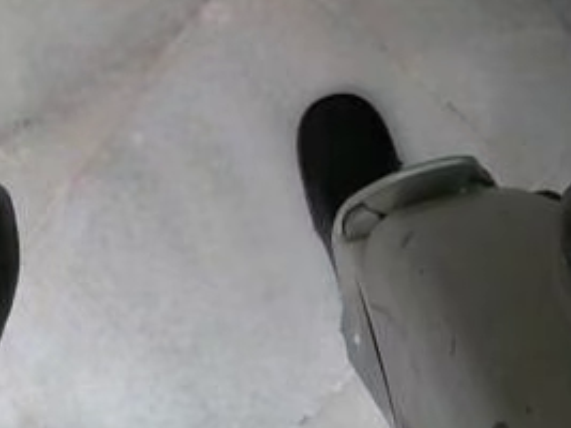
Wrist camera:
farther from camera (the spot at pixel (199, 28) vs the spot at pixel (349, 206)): the spot at pixel (199, 28)
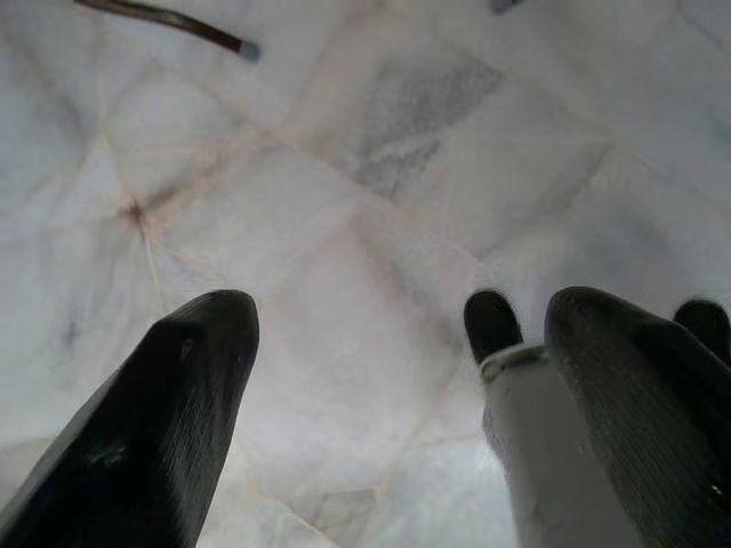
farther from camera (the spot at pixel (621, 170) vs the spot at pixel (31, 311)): the spot at pixel (31, 311)
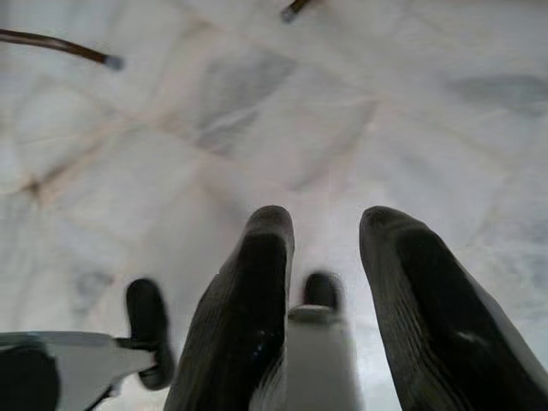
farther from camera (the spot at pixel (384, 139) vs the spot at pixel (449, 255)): the spot at pixel (384, 139)
